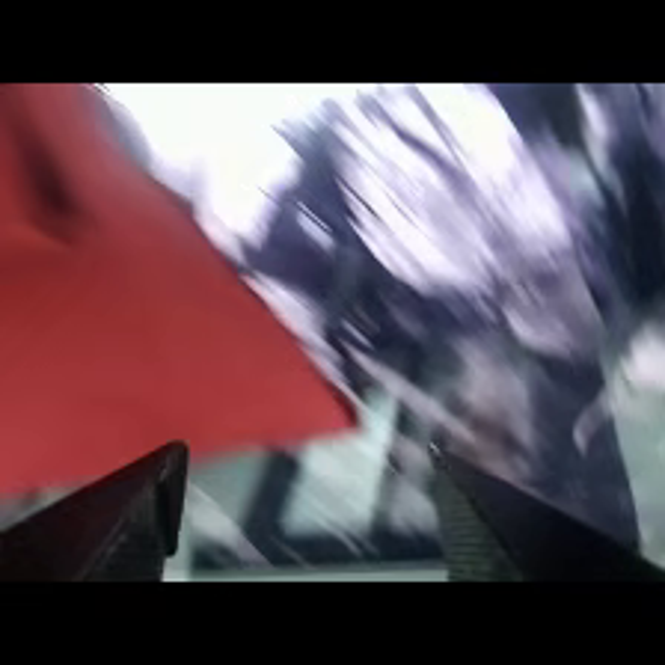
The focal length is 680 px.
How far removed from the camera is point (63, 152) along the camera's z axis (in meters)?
0.24

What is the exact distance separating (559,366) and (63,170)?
195 millimetres

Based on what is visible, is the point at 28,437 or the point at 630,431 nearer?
the point at 630,431

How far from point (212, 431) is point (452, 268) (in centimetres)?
14.3

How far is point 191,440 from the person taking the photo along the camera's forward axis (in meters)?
0.33

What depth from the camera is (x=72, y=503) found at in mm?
122

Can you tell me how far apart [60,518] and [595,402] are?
208mm

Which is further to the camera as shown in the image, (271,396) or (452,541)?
(271,396)

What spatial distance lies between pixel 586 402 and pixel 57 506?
20.5 centimetres

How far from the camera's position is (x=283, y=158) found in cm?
22.7

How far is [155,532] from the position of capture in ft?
0.46

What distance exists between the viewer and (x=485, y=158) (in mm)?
210

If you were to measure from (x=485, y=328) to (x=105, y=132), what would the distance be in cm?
15.1

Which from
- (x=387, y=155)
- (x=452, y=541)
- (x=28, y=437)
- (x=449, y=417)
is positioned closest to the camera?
(x=452, y=541)

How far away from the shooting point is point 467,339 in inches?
9.93

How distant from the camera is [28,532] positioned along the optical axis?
0.355 ft

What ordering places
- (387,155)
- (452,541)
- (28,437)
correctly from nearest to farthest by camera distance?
(452,541) → (387,155) → (28,437)

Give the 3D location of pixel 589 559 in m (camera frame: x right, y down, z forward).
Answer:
(0.046, 0.029, 0.105)

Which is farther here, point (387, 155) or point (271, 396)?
point (271, 396)

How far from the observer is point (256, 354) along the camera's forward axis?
11.17 inches

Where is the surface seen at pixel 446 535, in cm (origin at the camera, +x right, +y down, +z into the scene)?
(3.6, 3.8, 15.4)

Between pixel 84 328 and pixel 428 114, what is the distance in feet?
0.56

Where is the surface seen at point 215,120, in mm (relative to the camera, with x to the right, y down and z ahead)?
(-25, -82, 225)
